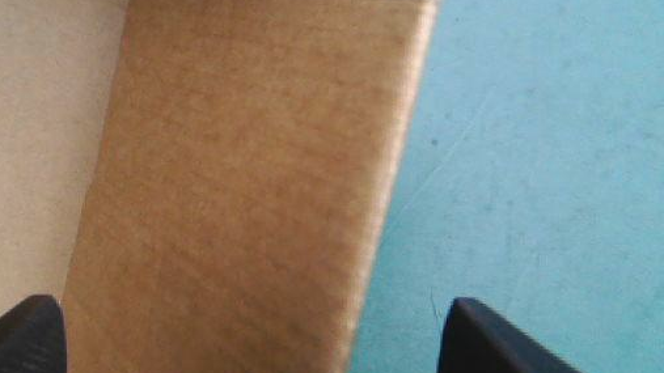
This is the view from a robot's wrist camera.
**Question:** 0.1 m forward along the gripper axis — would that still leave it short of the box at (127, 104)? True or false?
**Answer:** false

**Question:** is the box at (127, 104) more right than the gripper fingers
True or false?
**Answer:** false

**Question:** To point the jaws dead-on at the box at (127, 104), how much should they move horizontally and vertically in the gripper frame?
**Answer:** 0.035 m left and 0.025 m up

